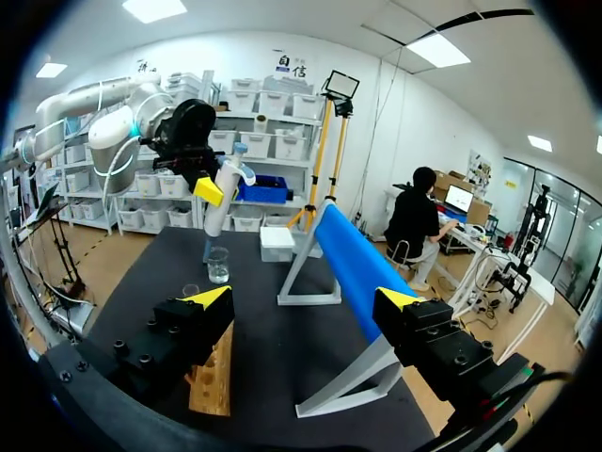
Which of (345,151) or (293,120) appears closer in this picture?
(293,120)

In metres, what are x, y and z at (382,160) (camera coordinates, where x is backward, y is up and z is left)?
(-2.543, 0.828, -1.080)

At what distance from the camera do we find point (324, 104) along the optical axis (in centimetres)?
169.1

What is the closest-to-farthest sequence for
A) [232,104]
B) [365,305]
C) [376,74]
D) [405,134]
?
[365,305], [232,104], [376,74], [405,134]

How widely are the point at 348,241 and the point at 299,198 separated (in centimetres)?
184.9

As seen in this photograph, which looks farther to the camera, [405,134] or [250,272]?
[405,134]

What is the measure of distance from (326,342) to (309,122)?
176.5cm

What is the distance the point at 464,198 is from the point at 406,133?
1.396 meters

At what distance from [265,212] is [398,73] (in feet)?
9.022

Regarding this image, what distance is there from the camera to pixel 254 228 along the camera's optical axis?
6.509 feet

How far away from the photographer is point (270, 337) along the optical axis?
36.3 centimetres

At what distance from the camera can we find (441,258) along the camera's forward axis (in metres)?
2.415

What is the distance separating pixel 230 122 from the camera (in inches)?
76.78

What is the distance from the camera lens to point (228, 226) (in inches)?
76.97

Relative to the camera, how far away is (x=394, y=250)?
5.147 feet

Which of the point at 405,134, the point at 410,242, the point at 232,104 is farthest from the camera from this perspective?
the point at 405,134

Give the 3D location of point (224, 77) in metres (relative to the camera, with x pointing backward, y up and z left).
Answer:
(-1.759, 1.677, 0.951)

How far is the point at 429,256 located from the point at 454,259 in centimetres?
142.7

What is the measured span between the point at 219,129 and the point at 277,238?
1.917 meters

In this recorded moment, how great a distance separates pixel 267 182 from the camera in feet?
7.174

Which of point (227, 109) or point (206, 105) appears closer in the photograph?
point (206, 105)

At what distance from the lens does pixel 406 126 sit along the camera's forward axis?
2.411 meters

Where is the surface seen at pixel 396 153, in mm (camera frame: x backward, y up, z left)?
(-2538, 964, -1320)
